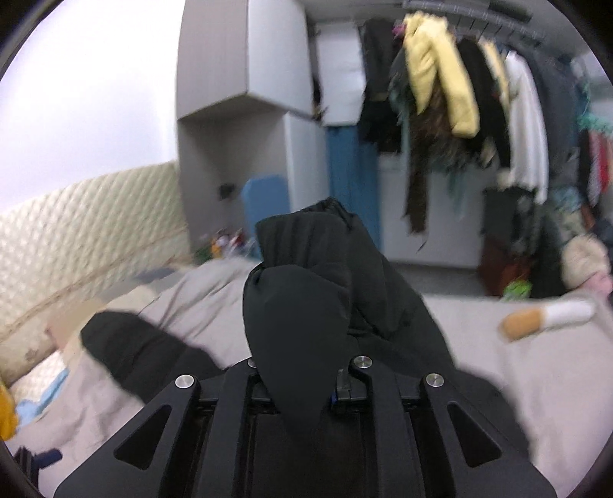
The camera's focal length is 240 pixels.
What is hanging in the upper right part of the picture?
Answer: A row of clothes is hanging there.
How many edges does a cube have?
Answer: A cube has 12 edges.
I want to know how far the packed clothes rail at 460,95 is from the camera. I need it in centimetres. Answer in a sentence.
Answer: The camera is separated from the packed clothes rail at 460,95 by 61.3 centimetres.
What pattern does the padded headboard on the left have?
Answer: A quilted diamond pattern
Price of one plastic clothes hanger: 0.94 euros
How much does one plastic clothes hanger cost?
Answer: 0.94 euros
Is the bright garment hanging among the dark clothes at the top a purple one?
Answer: No, the bright garment hanging there is yellow.
